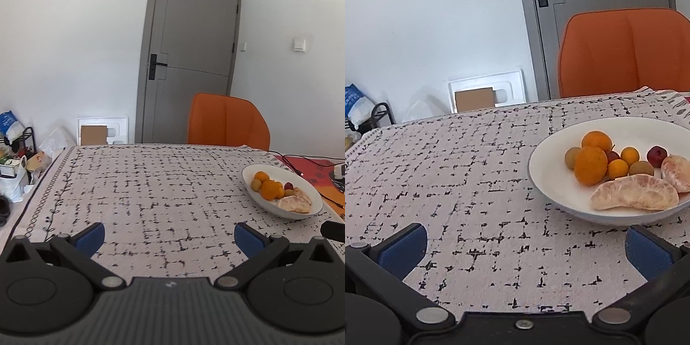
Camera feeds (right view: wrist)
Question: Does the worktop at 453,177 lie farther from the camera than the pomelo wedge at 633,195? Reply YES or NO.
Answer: YES.

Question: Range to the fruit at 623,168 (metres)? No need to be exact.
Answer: Estimated at 0.32 metres.

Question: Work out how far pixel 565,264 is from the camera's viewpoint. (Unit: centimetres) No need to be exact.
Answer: It's roughly 26 centimetres from the lens.

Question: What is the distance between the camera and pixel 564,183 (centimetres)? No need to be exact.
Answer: It's roughly 35 centimetres from the lens.

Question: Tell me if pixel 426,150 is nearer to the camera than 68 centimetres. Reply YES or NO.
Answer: YES.

